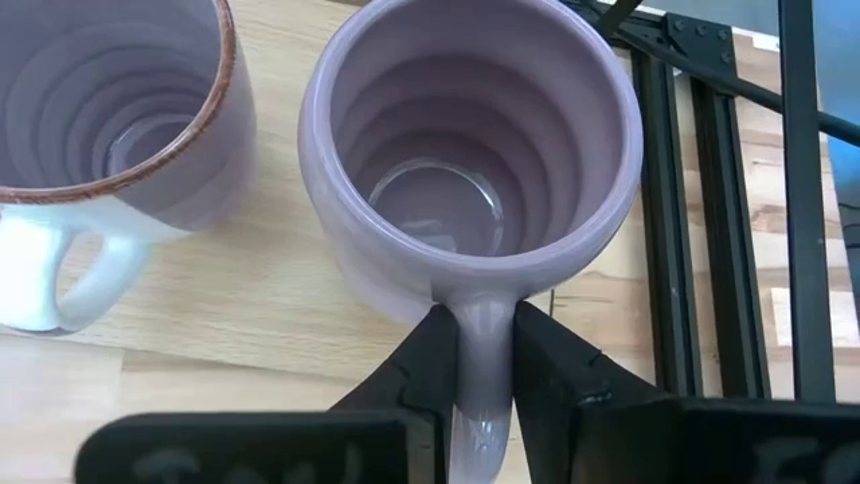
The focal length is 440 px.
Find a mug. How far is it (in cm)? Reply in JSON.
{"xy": [470, 125], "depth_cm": 15.7}
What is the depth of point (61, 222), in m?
0.113
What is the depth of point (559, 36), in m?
0.117
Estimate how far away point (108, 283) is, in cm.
15.3
